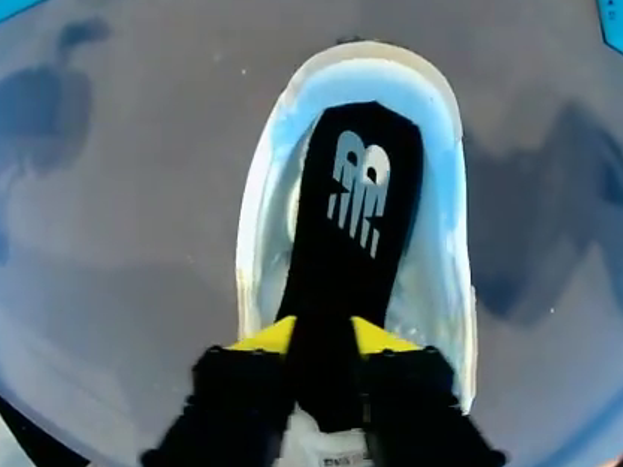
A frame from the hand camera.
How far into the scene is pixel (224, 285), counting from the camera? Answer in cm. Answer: I'd say 21 centimetres.
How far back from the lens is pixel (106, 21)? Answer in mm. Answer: That's 170 millimetres.
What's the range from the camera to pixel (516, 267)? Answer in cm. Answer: Maybe 20 centimetres.
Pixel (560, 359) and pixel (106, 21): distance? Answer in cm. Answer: Roughly 51 centimetres.
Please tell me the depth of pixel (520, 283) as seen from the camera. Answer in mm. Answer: Depth: 201 millimetres.
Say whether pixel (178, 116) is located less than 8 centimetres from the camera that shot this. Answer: No
